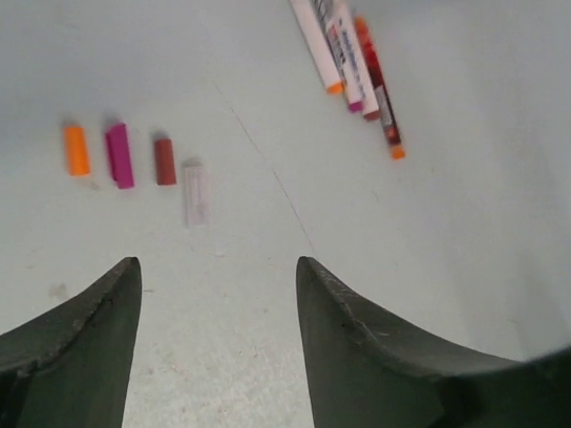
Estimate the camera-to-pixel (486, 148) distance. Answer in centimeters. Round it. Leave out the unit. 41
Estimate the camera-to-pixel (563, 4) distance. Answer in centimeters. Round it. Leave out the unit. 45
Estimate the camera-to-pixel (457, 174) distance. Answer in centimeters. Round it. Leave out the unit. 40
